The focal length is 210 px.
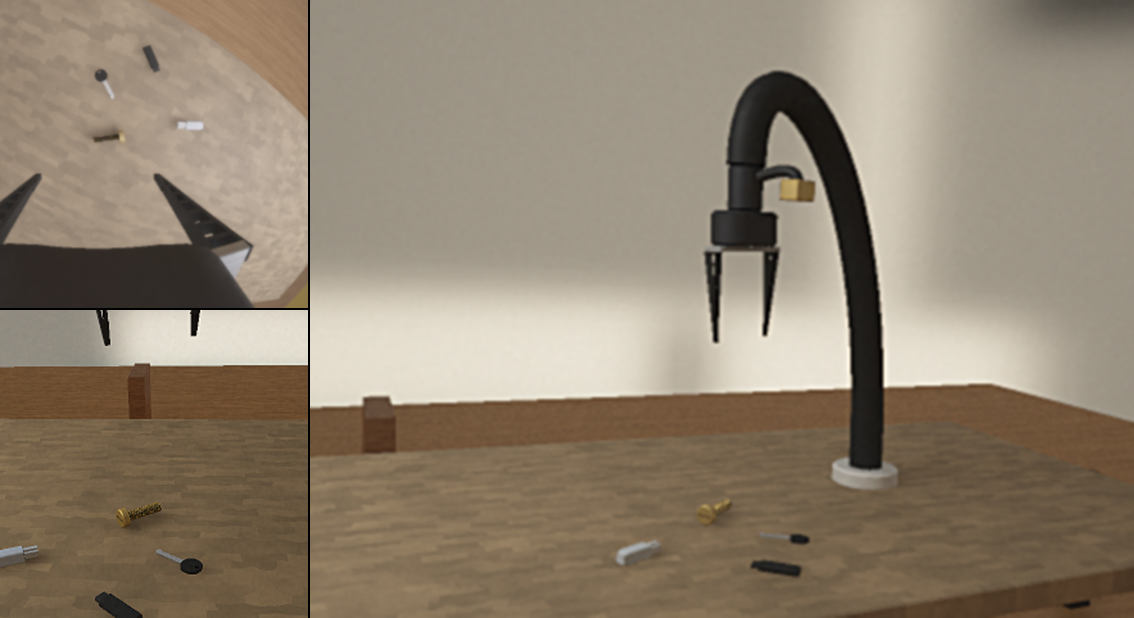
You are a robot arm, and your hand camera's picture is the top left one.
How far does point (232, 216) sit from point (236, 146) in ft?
0.578

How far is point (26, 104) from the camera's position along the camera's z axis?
31.5 centimetres

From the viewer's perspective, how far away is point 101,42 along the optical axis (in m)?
0.319

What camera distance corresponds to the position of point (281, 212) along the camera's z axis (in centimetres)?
56.0

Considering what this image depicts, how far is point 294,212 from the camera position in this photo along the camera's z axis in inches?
23.12

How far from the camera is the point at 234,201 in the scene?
19.14 inches

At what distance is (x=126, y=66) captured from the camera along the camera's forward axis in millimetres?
341

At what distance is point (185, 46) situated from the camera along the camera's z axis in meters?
0.358

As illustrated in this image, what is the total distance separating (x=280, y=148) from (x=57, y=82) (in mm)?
530

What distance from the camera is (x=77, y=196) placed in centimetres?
38.6

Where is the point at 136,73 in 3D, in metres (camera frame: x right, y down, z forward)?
(-0.028, -0.139, 0.349)

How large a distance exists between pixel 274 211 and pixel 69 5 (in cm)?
71.0

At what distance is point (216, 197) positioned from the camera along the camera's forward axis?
467 millimetres

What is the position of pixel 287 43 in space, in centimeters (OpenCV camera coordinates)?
(116.9, -76.4, 136.9)

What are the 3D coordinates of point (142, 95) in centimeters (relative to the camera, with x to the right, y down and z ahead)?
(-2.0, -10.2, 36.2)
